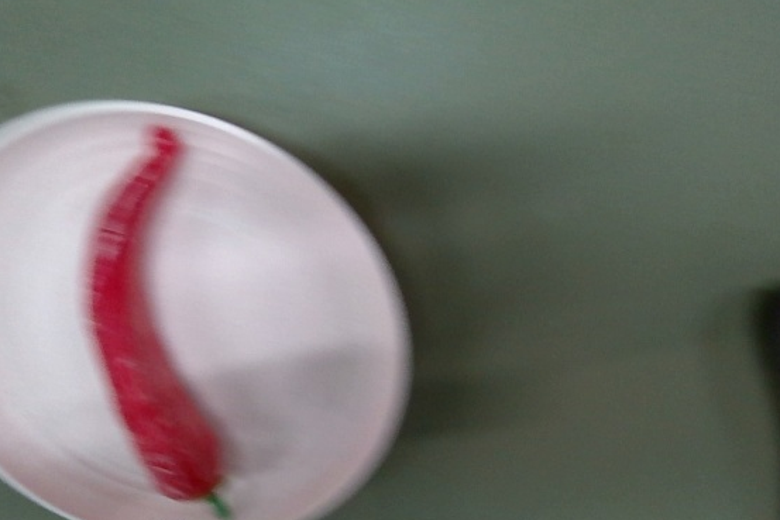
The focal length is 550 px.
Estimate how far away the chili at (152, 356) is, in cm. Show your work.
Actual size ~ 13.1 cm
Edges: (128, 178), (171, 498)
Size in pixels = sqrt((171 - 128)**2 + (498 - 178)**2) = 323 px
Distance = focal length * actual size / size in pixels = 550 * 13.1 / 323 = 22.3 cm
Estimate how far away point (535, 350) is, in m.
0.246
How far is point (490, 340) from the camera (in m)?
0.244
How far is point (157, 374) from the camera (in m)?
0.222
